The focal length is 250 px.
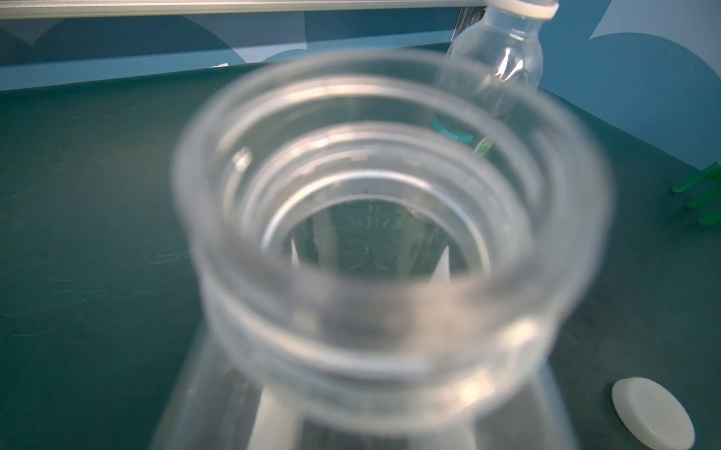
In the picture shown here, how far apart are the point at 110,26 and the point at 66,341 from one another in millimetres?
356

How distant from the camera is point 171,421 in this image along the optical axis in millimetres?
133

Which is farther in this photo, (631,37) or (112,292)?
(631,37)

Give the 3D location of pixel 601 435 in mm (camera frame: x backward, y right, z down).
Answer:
(-152, 149, 113)

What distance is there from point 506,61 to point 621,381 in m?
0.21

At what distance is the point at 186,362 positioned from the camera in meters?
0.15

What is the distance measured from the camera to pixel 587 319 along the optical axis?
197mm

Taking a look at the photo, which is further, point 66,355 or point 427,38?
point 427,38

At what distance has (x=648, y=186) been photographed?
1.032 feet

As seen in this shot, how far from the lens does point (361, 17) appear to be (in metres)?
0.44

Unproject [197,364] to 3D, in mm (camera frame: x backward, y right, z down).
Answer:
(-146, -92, 69)

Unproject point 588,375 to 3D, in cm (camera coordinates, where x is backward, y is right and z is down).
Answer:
(-17.2, 15.9, 8.8)

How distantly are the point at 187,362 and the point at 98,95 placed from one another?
317 mm

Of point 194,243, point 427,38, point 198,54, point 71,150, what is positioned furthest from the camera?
point 427,38

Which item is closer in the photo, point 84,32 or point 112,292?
point 112,292

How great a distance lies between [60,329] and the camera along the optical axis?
0.495ft

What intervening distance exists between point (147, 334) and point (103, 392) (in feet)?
0.10

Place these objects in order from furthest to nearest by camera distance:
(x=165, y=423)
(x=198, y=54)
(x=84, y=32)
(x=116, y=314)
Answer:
(x=198, y=54) → (x=84, y=32) → (x=116, y=314) → (x=165, y=423)

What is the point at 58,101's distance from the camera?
267mm

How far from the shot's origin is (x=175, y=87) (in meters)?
0.31

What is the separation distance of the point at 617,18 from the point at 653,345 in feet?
1.64

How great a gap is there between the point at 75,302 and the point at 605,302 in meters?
0.39

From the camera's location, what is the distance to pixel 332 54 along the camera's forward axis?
1.488 ft
